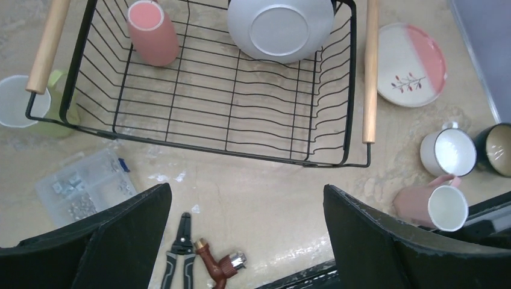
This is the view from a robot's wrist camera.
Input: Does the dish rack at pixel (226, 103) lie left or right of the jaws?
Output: left
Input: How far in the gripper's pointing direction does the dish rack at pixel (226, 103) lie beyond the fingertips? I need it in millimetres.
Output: 351 mm
